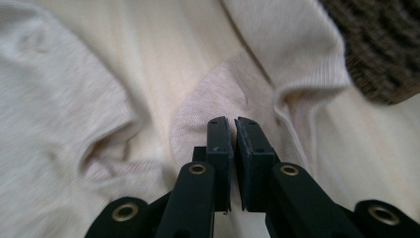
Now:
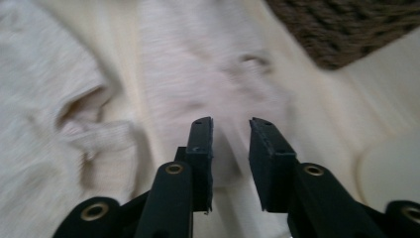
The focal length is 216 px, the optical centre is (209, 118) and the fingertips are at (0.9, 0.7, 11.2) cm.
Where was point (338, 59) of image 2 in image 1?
[396, 96]
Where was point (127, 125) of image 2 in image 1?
[157, 168]
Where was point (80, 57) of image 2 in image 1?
[108, 86]
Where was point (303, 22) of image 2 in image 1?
[357, 51]
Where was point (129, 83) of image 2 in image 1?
[158, 114]
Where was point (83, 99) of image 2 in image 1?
[110, 135]
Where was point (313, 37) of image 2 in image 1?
[367, 68]
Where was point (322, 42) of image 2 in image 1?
[379, 75]
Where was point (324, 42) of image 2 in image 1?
[381, 75]
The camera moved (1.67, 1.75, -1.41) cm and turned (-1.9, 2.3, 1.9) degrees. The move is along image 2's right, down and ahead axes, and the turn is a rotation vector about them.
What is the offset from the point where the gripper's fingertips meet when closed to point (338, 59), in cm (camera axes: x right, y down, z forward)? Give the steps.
Match in image 1: (396, 96)
Lens distortion: small
With the camera's turn undone = (396, 96) rotated by (1.9, -2.3, -1.9) degrees = (381, 84)
Disparity in x = 381 - 338 = 43 px
Pixels from centre = 381 - 209 = 172 px
Depth = (focal length · move right - pixels from centre · move ahead) / disparity = (216 · 1.67 - 172 · (-1.41)) / 43 = (360.72 - (-242.52)) / 43 = 603.24 / 43 = 14.0 cm
Right of the camera = (x - centre x) · depth / focal length = (338 - 209) · 14.0 / 216 = 8.4 cm
Down from the camera = (y - centre y) · depth / focal length = (59 - 118) · 14.0 / 216 = -3.8 cm
From the fingertips = (right, down, depth) - fingertips = (8.4, -3.8, 14.0) - (0.9, 0.7, 11.2) = (7.5, -4.5, 2.8) cm
Is that point where the fingertips would close? no
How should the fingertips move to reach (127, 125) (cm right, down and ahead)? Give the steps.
Match in image 1: (157, 168)
Lens distortion: small
With the camera's turn undone = (157, 168) rotated by (1.9, -2.3, -1.9) degrees = (150, 163)
Disparity in y = 163 - 125 = 38 px
Pixels from centre = 163 - 118 = 45 px
Depth = (focal length · move down - pixels from centre · move ahead) / disparity = (216 · 1.75 - 45 · (-1.41)) / 38 = (378 - (-63.45)) / 38 = 441.45 / 38 = 11.6 cm
Right of the camera = (x - centre x) · depth / focal length = (127 - 209) · 11.6 / 216 = -4.4 cm
Down from the camera = (y - centre y) · depth / focal length = (125 - 118) · 11.6 / 216 = 0.4 cm
From the fingertips = (right, down, depth) - fingertips = (-4.4, 0.4, 11.6) - (0.9, 0.7, 11.2) = (-5.3, -0.3, 0.4) cm
Is that point where the fingertips would close? no
